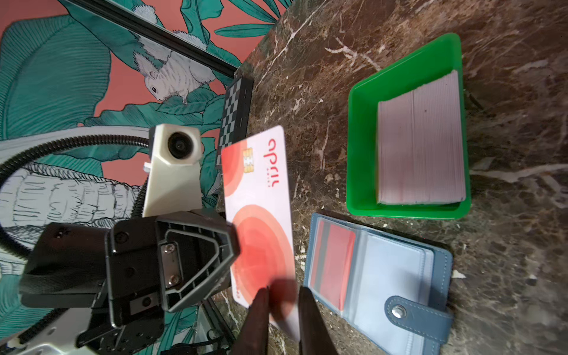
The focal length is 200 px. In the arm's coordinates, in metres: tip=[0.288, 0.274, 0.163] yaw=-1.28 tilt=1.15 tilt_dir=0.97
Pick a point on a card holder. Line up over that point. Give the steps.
Card holder: pixel (371, 270)
Where the gripper would land: (418, 278)
Offset right in the picture ~ -0.043 m
Offset up in the picture ~ 0.004 m
Picture right, in the arm's axes = (cos(yaw), sin(yaw)) = (cos(-1.28), sin(-1.28)) = (0.287, -0.958)
Picture up, in the arm's axes = (-sin(yaw), cos(yaw)) = (0.958, 0.287)
Move = offset right * picture right + offset up * picture up = -0.043 * (0.287, -0.958) + 0.004 * (0.958, 0.287) = (-0.009, 0.042) m
Target = tip + move = (0.288, 0.274) + (-0.009, 0.042) = (0.279, 0.316) m
Distance to move = sqrt((-0.009)**2 + 0.042**2) = 0.043 m
Lined up already (within 0.02 m)? 0.043 >= 0.02, so no
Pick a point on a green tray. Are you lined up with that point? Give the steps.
Green tray: pixel (432, 62)
Where the gripper would land: (418, 278)
Offset right in the picture ~ 0.055 m
Offset up in the picture ~ 0.160 m
Picture right, in the arm's axes = (cos(yaw), sin(yaw)) = (cos(-1.28), sin(-1.28)) = (0.287, -0.958)
Picture up, in the arm's axes = (-sin(yaw), cos(yaw)) = (0.958, 0.287)
Move = offset right * picture right + offset up * picture up = 0.055 * (0.287, -0.958) + 0.160 * (0.958, 0.287) = (0.169, -0.007) m
Target = tip + move = (0.288, 0.274) + (0.169, -0.007) = (0.457, 0.267) m
Distance to move = sqrt(0.169**2 + (-0.007)**2) = 0.169 m
Lined up (within 0.02 m)? 0.169 >= 0.02, so no
